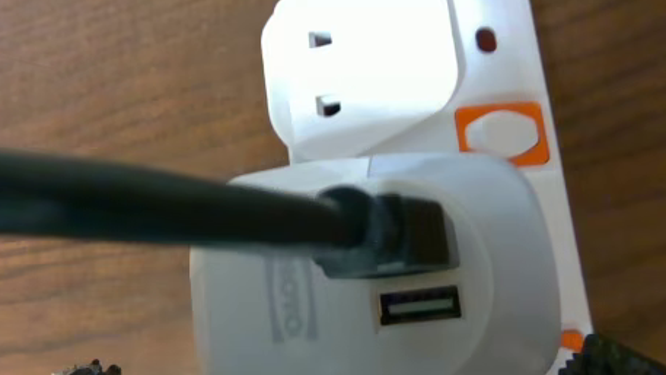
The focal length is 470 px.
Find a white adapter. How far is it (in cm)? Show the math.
Position in the image: (319, 346)
Edges: (194, 310), (552, 265)
Size in pixels = sqrt((552 - 194)^2 + (310 - 265)^2) = 361 px
True size: about 6.3 cm
Depth = focal length * true size / size in pixels = 470 * 6.3 / 361 = 8.2 cm
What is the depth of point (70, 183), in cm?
2.7
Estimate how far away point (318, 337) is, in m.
0.080
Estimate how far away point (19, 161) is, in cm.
2.6
